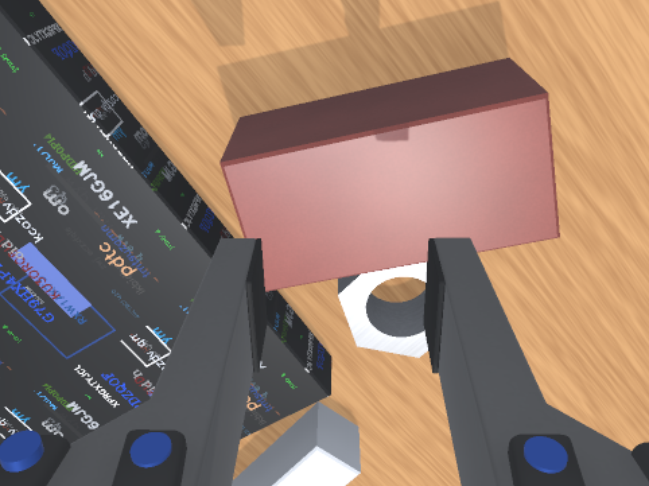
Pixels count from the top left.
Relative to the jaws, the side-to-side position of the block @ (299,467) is 0.014 m left.
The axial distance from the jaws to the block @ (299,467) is 0.063 m.
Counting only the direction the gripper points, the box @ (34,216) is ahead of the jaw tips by 0.066 m.
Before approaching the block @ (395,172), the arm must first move 0.014 m right and 0.001 m up.
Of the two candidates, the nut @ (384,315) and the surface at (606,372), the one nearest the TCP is the nut @ (384,315).
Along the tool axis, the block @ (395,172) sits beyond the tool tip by 0.050 m.
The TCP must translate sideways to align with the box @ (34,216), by 0.096 m left.
